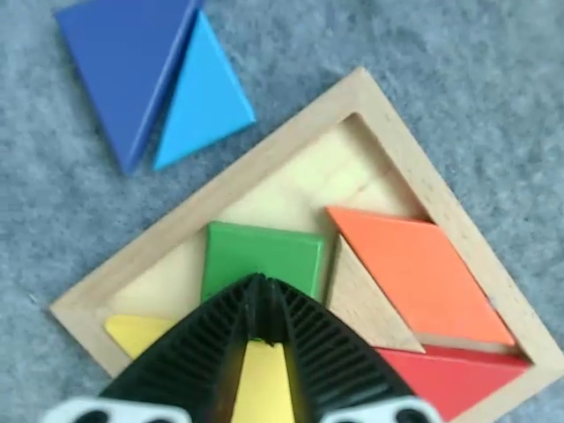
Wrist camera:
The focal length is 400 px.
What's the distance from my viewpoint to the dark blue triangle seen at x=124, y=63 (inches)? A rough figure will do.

4 inches

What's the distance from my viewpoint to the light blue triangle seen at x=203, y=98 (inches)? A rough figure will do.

4 inches

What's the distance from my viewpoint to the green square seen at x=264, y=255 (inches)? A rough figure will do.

5 inches

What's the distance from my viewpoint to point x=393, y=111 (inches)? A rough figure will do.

5 inches

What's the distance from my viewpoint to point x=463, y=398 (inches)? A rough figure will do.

5 inches

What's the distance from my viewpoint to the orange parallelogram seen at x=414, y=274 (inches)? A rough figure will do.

5 inches

